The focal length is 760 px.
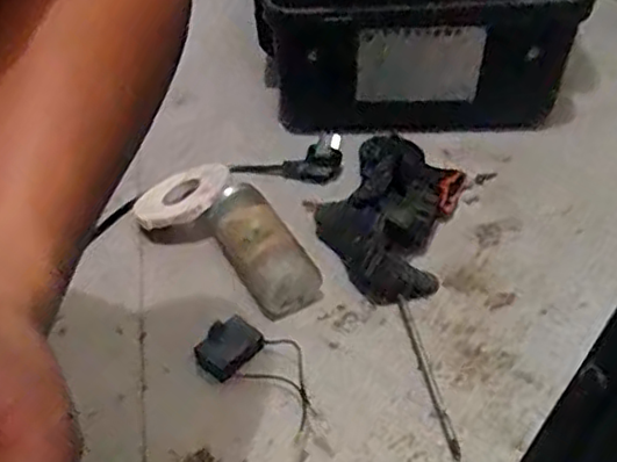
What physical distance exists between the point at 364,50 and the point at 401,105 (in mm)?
73

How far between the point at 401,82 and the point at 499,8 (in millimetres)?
114

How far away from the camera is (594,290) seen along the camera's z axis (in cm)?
65.1

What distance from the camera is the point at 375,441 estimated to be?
568mm

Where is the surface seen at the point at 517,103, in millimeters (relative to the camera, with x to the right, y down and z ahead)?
(212, -129, 782)

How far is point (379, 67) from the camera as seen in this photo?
760 mm

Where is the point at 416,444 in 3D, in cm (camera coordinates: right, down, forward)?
(8.0, 15.7, 56.7)

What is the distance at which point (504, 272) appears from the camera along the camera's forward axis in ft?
2.25

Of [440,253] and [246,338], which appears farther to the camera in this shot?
[440,253]

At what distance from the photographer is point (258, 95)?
0.89m

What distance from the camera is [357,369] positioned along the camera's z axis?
61.4 cm

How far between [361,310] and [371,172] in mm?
132

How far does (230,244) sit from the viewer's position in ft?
2.15

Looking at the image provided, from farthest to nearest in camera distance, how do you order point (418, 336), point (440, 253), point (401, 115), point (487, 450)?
point (401, 115) > point (440, 253) > point (418, 336) > point (487, 450)

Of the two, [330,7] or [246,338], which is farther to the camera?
[330,7]

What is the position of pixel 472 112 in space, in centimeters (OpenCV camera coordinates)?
(16.9, -12.3, 79.7)

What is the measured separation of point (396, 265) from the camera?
25.83 inches

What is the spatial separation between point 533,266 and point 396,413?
0.642ft

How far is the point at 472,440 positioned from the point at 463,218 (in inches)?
9.18

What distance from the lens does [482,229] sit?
0.72 metres

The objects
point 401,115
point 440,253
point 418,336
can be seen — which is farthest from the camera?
point 401,115

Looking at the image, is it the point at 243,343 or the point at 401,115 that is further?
the point at 401,115

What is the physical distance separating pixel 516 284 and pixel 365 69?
0.26m
